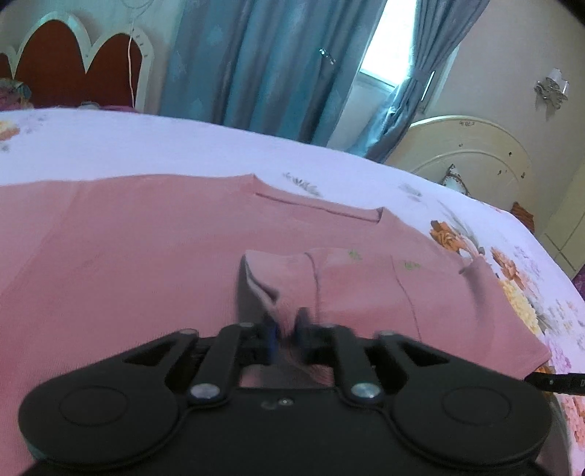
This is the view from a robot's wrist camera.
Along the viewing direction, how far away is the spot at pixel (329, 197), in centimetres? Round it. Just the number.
35

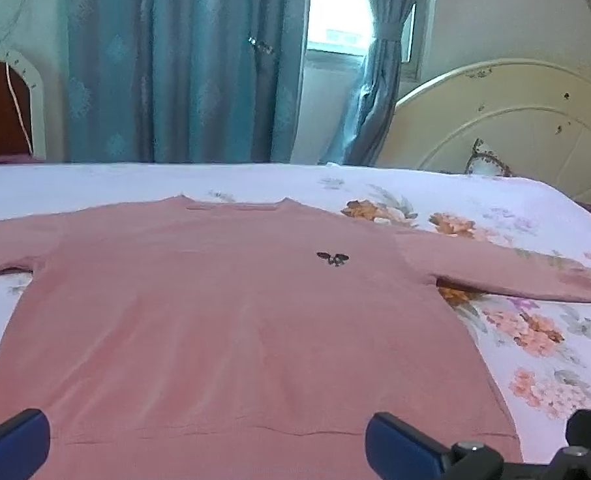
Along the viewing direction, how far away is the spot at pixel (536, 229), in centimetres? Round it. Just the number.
92

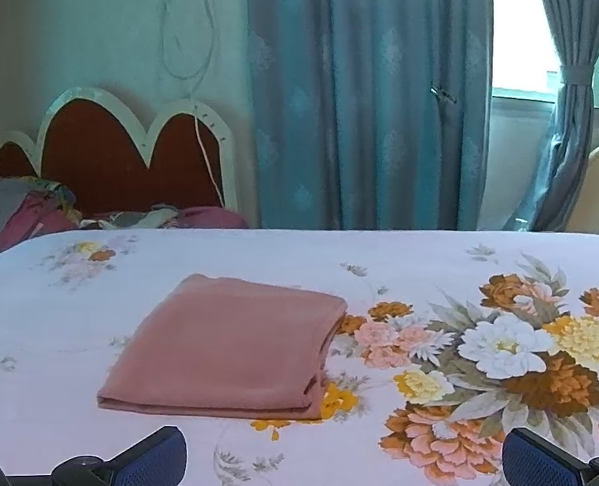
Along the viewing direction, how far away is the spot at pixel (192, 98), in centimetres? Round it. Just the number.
191

